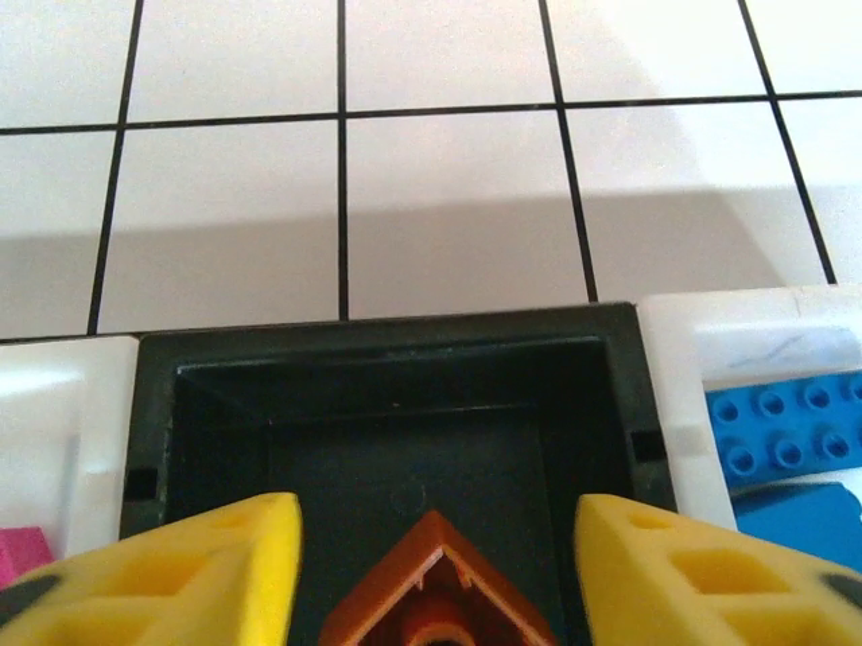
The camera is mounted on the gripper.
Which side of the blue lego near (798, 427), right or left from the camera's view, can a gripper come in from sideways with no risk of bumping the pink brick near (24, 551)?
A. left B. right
B
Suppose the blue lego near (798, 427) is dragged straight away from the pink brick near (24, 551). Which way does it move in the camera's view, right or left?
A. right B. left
A
